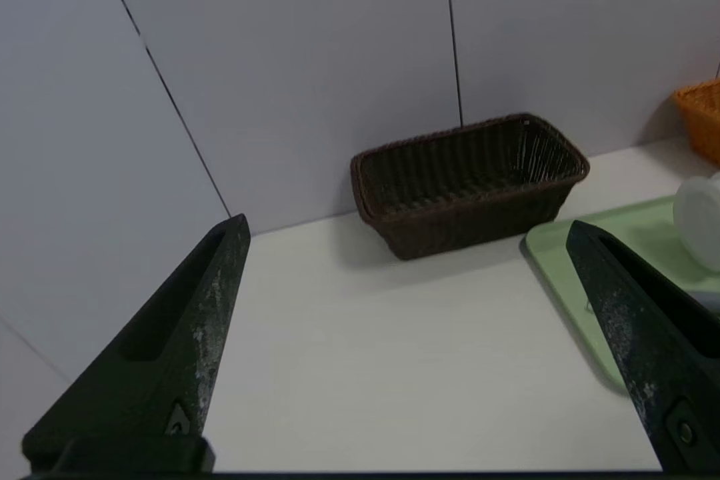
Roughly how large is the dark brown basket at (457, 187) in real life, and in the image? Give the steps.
True size ≈ 29.3 cm
Edges: (358, 211), (585, 158)
Size in the image = √((585 − 358)² + (211 − 158)²) = 233 px
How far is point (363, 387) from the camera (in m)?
0.462
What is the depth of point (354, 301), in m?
0.571
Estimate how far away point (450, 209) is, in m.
0.520
